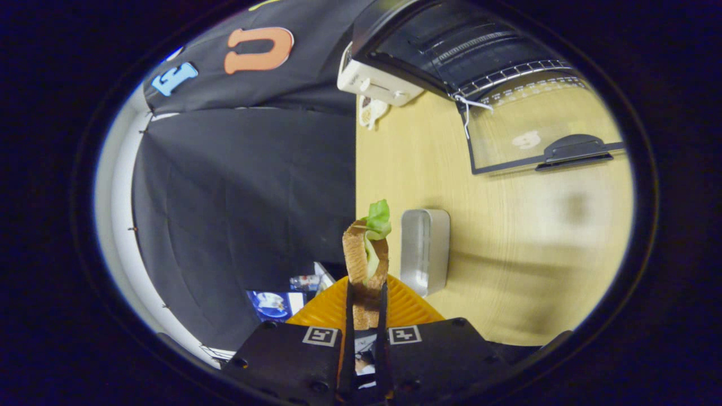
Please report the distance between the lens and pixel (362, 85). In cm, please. Approximately 25.4 centimetres.
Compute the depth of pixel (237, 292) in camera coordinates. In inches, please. 31.4 inches.
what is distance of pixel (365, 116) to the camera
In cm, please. Approximately 45.5 centimetres.
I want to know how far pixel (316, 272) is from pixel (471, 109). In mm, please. ~1184 millimetres
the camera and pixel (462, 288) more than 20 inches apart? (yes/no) no
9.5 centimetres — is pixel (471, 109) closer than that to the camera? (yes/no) no
